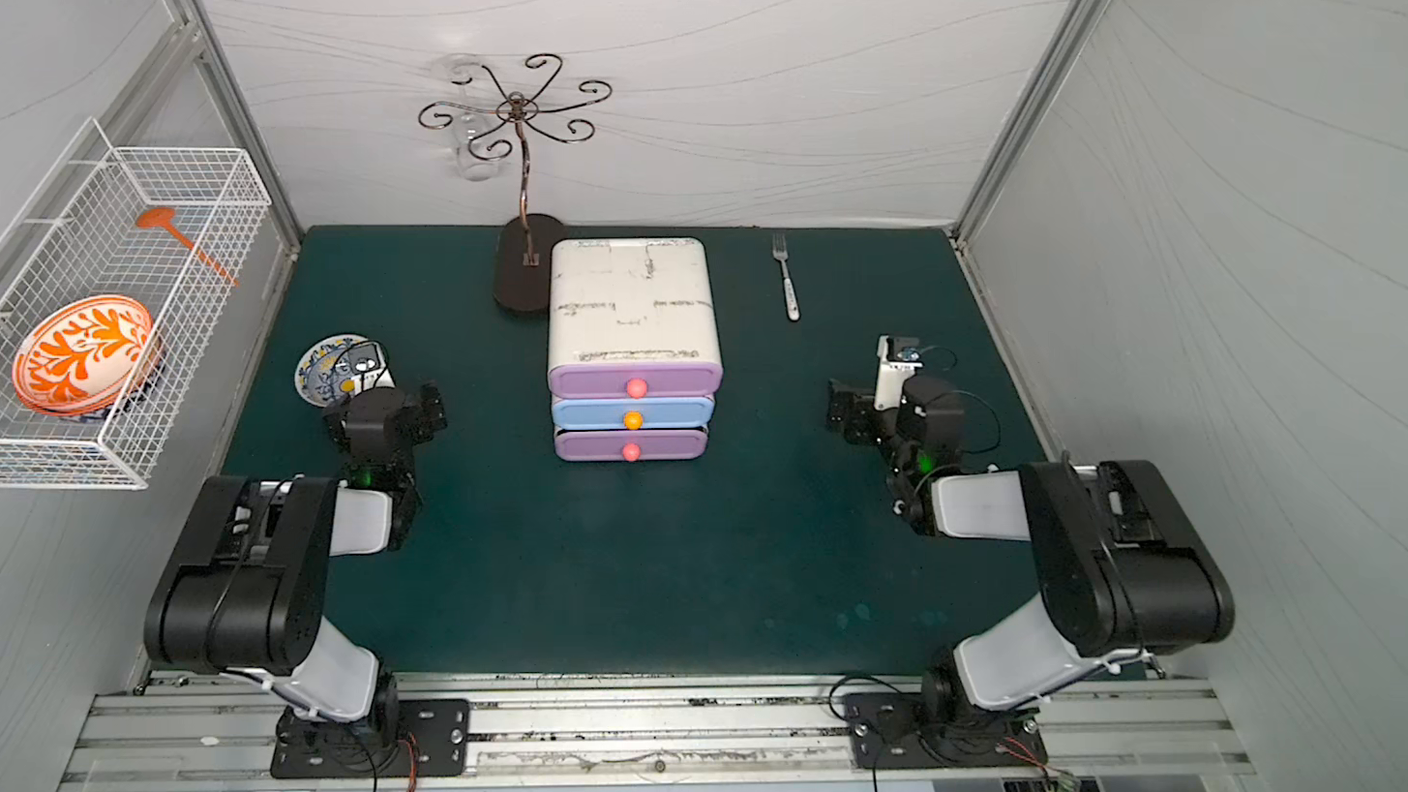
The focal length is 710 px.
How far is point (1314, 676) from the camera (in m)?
0.674
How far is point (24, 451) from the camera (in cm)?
55.4
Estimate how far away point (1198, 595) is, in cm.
46.2
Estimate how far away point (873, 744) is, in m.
0.743
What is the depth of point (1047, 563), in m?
0.510
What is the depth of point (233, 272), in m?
0.744
